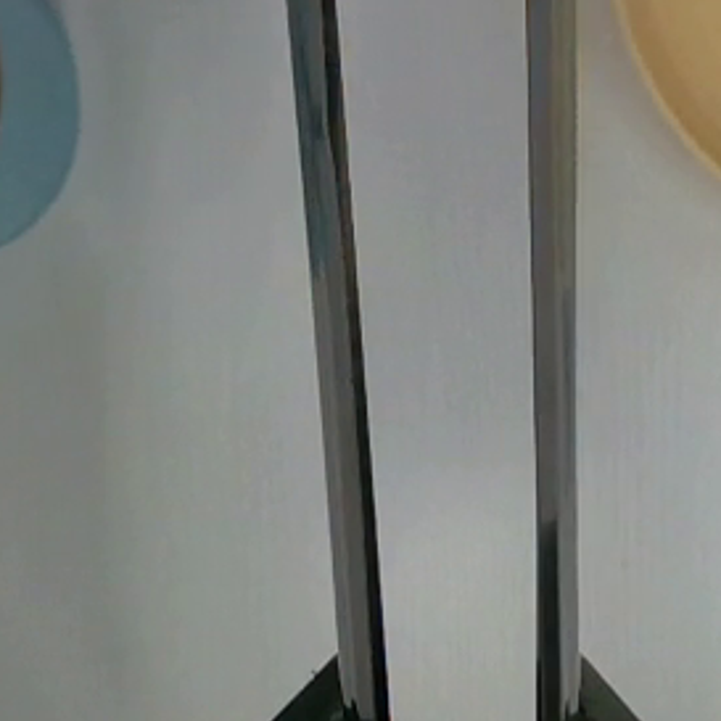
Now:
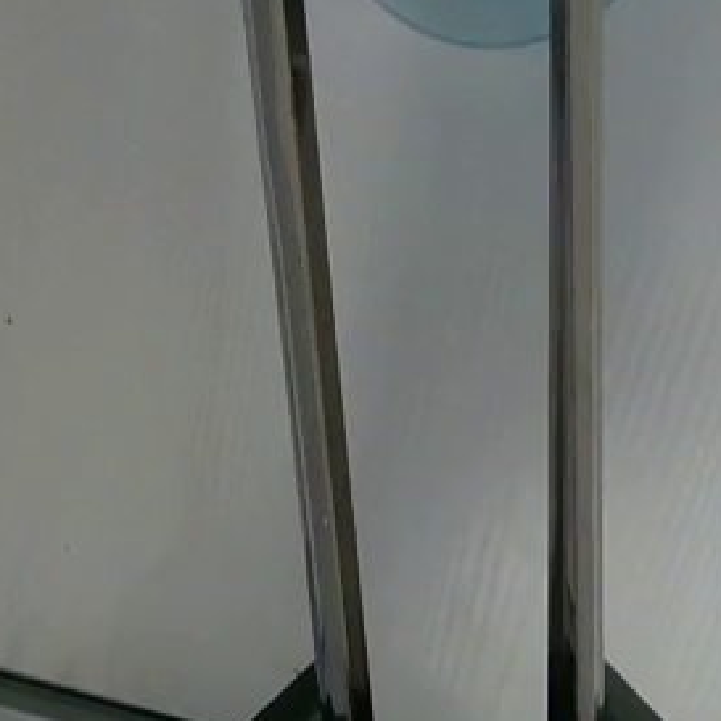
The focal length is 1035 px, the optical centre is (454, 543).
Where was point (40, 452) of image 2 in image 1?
out of view
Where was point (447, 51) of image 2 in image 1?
out of view
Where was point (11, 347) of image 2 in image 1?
out of view
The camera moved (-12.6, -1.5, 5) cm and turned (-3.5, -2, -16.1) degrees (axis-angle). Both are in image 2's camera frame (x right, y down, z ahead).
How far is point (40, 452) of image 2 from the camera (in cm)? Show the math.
Match in image 1: out of view, so can't triangulate
Depth ≈ 35.1 cm
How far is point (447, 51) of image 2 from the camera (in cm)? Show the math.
Match in image 1: out of view, so can't triangulate
Depth ≈ 29.8 cm
